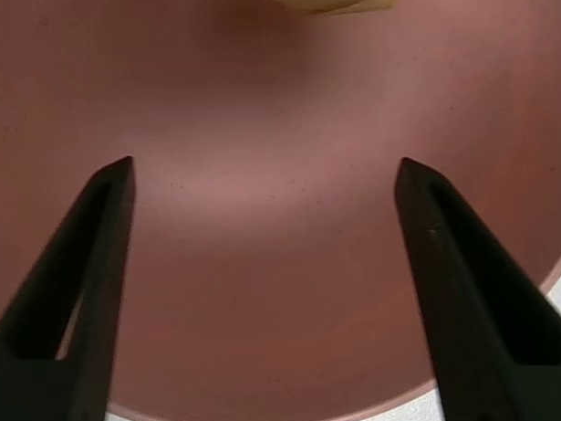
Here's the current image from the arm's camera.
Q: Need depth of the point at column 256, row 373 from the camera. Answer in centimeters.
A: 15.1
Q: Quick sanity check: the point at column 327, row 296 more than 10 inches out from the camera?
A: no
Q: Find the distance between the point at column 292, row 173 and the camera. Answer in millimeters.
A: 187
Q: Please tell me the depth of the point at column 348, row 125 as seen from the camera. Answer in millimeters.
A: 185
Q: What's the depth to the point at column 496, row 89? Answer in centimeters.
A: 15.8
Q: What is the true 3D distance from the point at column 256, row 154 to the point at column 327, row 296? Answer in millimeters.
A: 49
